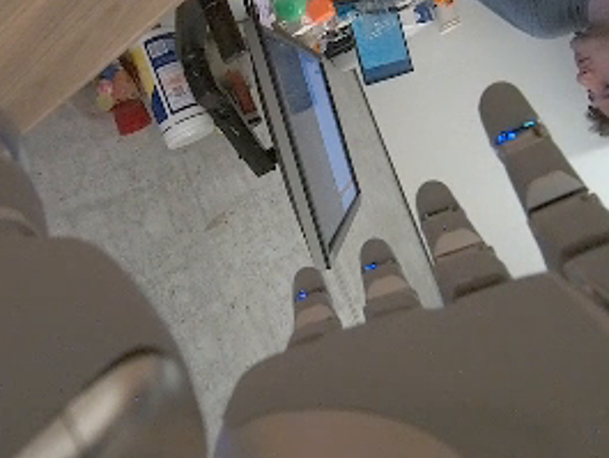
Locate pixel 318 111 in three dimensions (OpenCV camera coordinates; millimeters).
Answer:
(26, -243, 1124)

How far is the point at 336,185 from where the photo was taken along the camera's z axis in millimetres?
1069

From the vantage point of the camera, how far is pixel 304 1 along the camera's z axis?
1091 millimetres

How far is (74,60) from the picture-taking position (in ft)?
1.893

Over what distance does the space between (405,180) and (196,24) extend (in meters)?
1.767

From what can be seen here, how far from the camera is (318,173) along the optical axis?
91.9 cm

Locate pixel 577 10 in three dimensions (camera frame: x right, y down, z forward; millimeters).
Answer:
(653, -490, 1269)

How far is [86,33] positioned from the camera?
0.527 meters

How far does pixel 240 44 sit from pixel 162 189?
63.5cm

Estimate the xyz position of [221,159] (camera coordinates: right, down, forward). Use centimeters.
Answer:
(-23.8, -18.2, 140.8)

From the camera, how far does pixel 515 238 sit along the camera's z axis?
2.259 metres

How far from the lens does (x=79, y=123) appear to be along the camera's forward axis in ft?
3.380

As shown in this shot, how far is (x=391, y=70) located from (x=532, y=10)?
0.528m

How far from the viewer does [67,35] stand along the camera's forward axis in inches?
20.09

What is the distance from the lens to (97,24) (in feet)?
1.697
